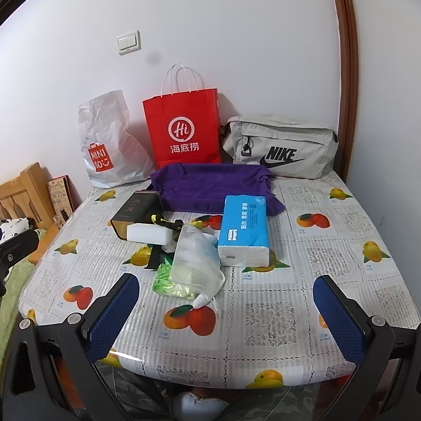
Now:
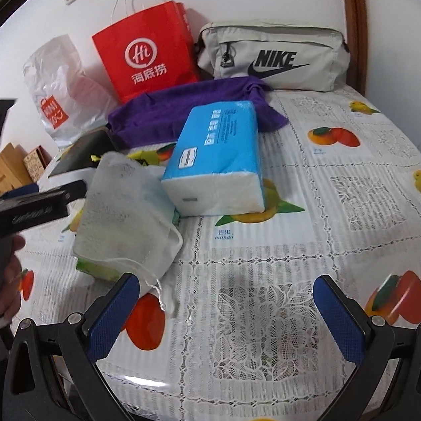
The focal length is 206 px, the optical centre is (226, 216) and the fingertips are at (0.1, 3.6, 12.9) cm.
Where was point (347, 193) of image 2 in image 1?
[315, 258]
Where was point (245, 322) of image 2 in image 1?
[259, 318]
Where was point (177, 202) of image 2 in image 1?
[222, 258]
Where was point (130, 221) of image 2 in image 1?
[198, 266]
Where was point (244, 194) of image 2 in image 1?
[259, 256]
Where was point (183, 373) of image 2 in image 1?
[227, 345]
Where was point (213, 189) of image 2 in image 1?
[244, 253]
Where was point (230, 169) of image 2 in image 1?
[255, 244]
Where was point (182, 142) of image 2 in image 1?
[226, 223]
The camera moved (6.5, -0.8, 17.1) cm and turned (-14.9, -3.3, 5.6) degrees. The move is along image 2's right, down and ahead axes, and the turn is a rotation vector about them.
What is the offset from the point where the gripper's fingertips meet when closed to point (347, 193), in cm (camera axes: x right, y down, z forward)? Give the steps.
In image 1: (315, 258)
Lens distortion: too large to triangulate
Depth: about 19.7 cm
Right of the camera: about 13.4 cm
Down from the camera: about -2.5 cm
Offset = (right, down, depth) - fingertips = (13.4, -2.5, 19.7) - (0.1, 3.6, 12.9) = (13.3, -6.1, 6.8) cm
Is that point where the fingertips would close? no
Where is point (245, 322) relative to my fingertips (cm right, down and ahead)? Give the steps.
In image 1: (259, 318)
Lens distortion: too large to triangulate
Depth: about 14.2 cm
Right of the camera: about 1.5 cm
Down from the camera: about 8.1 cm
Offset = (right, down, depth) - fingertips = (1.5, 8.1, 14.2) - (0.1, 3.6, 12.9) = (1.4, 4.5, 1.3) cm
Is that point where the fingertips would close? no
